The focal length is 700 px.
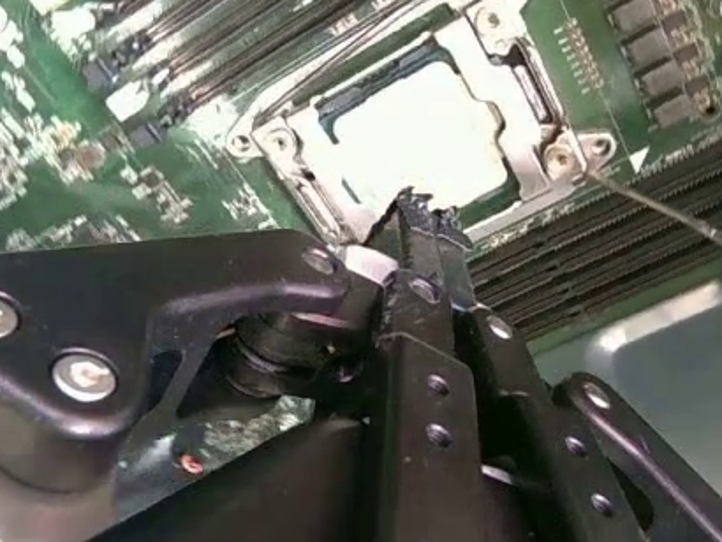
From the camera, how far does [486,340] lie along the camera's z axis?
11.8 centimetres

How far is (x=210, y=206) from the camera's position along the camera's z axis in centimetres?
22.8

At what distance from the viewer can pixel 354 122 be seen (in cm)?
20.3

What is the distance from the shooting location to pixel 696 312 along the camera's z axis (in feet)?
0.76

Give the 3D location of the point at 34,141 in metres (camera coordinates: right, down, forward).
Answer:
(-0.102, -0.040, 0.219)

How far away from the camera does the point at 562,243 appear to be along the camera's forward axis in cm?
22.7

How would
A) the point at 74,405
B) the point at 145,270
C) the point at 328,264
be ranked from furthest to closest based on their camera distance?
the point at 328,264, the point at 145,270, the point at 74,405

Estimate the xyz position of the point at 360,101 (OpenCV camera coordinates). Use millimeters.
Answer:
(0, -49, 201)

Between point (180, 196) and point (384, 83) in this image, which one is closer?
point (384, 83)

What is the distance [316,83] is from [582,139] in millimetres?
81

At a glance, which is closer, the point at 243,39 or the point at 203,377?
the point at 203,377

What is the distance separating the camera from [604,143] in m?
0.21

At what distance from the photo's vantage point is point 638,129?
207mm

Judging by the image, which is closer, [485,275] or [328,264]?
[328,264]

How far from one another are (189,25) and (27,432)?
0.514ft

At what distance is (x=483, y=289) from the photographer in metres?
0.24

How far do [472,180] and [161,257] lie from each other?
13.4 cm

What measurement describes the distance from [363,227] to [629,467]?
131mm

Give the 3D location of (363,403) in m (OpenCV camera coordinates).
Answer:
(0.000, 0.018, 0.093)

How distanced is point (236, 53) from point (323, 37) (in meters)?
0.03

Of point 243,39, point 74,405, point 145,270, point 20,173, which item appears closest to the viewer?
point 74,405

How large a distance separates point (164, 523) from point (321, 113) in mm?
158

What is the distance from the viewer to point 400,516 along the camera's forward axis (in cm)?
6.6
